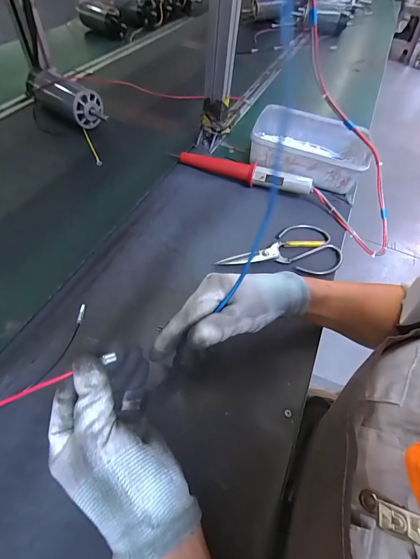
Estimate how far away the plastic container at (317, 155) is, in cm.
59.1
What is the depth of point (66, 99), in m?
0.608
